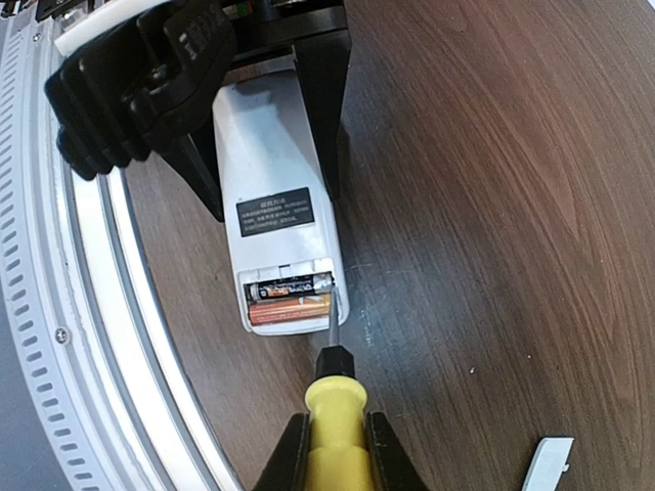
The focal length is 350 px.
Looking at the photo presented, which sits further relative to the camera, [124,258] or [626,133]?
[626,133]

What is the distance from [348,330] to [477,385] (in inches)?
3.41

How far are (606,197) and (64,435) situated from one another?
0.43 meters

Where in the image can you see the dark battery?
(292, 289)

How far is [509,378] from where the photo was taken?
0.610ft

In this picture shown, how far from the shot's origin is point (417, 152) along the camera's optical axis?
0.21m

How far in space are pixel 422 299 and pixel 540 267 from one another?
87 mm

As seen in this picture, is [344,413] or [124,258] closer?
[344,413]

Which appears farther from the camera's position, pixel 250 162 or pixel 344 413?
pixel 250 162

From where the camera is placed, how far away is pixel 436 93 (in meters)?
0.21

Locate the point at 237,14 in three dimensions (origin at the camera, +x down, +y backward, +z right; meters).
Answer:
(-0.083, -0.104, -0.034)

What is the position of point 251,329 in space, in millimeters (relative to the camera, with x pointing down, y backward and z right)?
(43, -167, -41)

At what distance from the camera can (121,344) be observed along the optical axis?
0.18m

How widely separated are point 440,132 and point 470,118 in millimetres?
27

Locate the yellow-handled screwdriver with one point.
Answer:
(336,414)

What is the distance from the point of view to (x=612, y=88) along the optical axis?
0.764 ft

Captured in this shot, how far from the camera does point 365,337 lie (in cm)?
18.6

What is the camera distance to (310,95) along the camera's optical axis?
0.12 m

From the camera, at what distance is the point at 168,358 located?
178 millimetres
